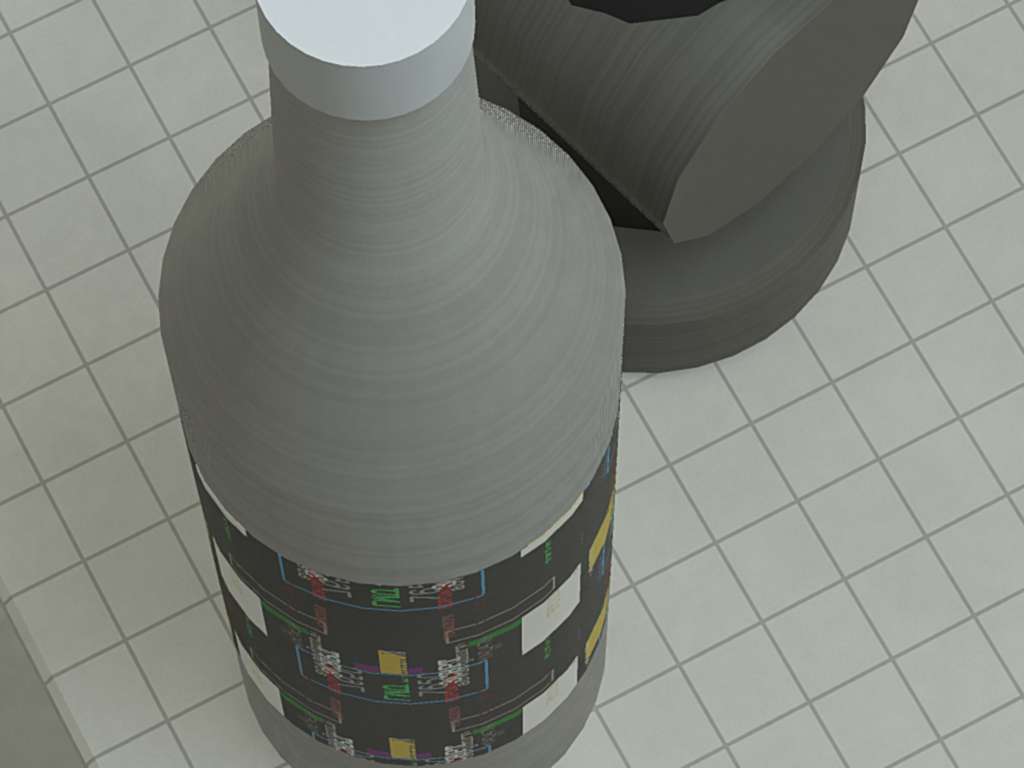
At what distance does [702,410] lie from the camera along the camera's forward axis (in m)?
0.83

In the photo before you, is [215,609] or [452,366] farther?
[215,609]

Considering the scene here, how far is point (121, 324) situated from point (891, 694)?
0.18 meters

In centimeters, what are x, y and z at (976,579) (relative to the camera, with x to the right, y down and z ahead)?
(9.6, 4.1, 81.7)

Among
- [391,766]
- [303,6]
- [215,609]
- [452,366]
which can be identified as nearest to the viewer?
[303,6]

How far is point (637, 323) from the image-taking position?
0.81 m

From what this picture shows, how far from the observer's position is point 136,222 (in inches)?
33.38

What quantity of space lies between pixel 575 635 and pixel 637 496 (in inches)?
3.63

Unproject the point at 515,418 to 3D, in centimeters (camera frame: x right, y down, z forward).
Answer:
(0.1, 0.5, 62.0)

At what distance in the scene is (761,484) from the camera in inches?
32.49

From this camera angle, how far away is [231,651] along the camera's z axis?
0.81m

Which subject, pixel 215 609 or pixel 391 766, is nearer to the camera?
pixel 391 766

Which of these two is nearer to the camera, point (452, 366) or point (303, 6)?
point (303, 6)

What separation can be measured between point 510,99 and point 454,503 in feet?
0.68

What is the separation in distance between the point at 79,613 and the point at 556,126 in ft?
0.49

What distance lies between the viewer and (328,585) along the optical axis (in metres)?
0.67

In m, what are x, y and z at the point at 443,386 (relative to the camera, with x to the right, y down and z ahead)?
(-0.011, 0.000, 0.607)

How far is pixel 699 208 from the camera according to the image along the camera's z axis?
2.472 feet

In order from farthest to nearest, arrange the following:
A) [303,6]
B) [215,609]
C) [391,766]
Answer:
[215,609] → [391,766] → [303,6]

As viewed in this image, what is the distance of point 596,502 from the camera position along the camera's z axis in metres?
0.68

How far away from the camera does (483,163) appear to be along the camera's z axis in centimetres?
58.7

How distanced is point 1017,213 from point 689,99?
14.7 cm

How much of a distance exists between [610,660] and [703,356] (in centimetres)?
6.7
